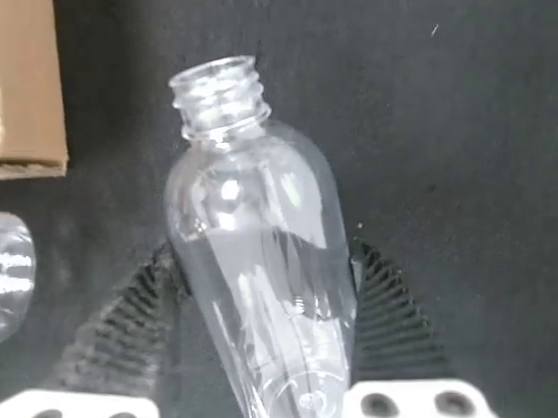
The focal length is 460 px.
Prompt: Which one is closer to the lens, the spot at (512, 45) or the uncapped bottle at (249, 191), in this image?
Response: the uncapped bottle at (249, 191)

Prompt: Estimate how far from the lens the spot at (154, 135) is.
Response: about 16.7 cm

Prompt: What depth would a depth sensor at the camera report for the spot at (375, 49)?
Response: about 16.8 cm

Prompt: Depth to the spot at (19, 387), please.
Response: about 17.2 cm

Prompt: Taking depth into account, what's the distance between the uncapped bottle at (249, 191) and the spot at (391, 226)?
Response: about 7.6 cm

Prompt: How far are the spot at (496, 191) and the spot at (512, 45) from each other?
Response: about 5.5 cm

Prompt: The spot at (396, 225) is how far from the camera?
Response: about 17.4 cm

